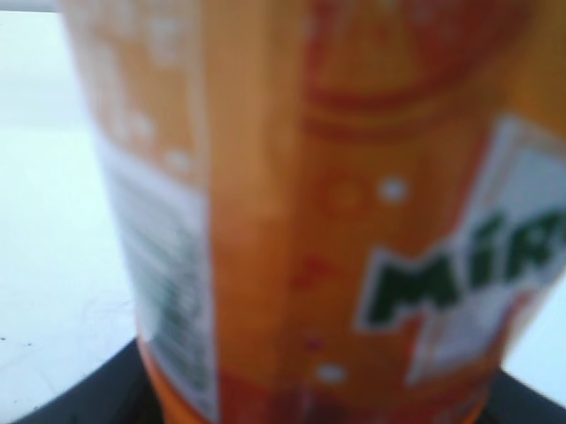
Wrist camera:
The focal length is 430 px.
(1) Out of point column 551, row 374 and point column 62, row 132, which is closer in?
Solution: point column 551, row 374
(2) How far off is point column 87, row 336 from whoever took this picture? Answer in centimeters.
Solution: 17.3 cm
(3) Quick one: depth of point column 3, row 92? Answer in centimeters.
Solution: 33.9 cm
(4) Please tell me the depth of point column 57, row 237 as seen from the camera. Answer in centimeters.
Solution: 21.6 cm
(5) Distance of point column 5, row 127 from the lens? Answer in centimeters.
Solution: 29.7 cm
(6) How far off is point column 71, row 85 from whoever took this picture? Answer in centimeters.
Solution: 35.5 cm
